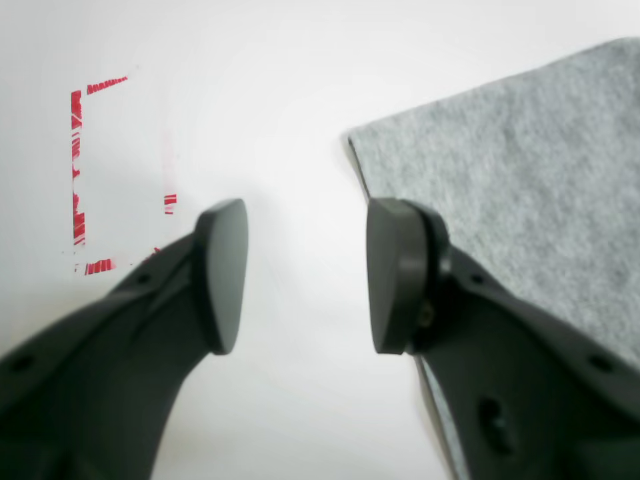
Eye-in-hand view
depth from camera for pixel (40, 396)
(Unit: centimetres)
5.1 cm
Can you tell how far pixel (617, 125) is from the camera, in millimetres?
184 mm
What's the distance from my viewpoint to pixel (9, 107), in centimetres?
30.8 cm
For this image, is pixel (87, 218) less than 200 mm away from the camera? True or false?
false
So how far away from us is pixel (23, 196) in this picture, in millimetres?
273 mm
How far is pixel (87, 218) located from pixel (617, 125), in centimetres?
32.1 cm
